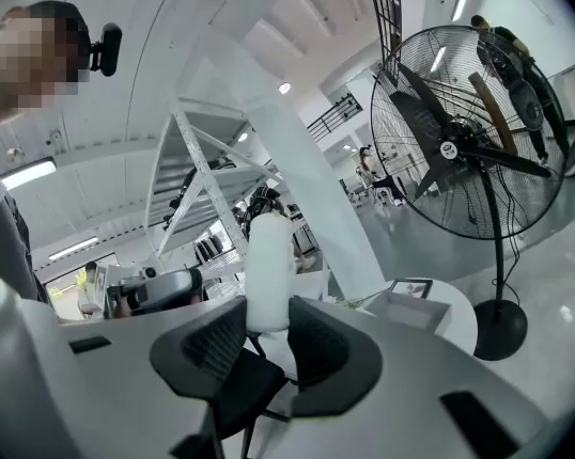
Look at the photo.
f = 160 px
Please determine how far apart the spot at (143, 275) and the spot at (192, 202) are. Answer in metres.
~0.656 m
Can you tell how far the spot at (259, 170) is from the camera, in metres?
~0.876 m
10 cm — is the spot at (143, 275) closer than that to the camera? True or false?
false
